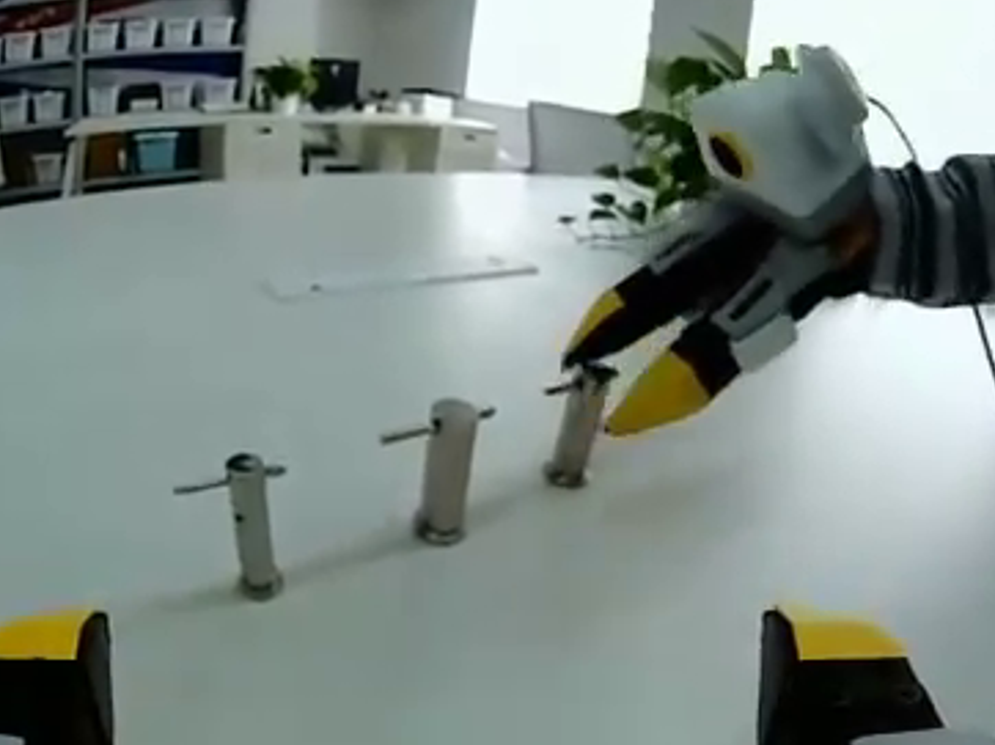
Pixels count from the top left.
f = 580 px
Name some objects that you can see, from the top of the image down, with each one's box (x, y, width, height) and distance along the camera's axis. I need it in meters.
white storage bin: [124, 16, 35, 33]; 3.958 m
white storage bin: [201, 16, 35, 31]; 4.341 m
green potted plant: [588, 27, 206, 204]; 0.787 m
white storage bin: [3, 30, 33, 33]; 3.538 m
green potted plant: [256, 58, 60, 57]; 3.058 m
white storage bin: [198, 77, 38, 33]; 4.541 m
white storage bin: [162, 80, 36, 33]; 4.409 m
white storage bin: [30, 91, 36, 33]; 3.887 m
white office chair: [528, 102, 107, 74]; 1.684 m
white desk: [63, 110, 435, 88]; 2.662 m

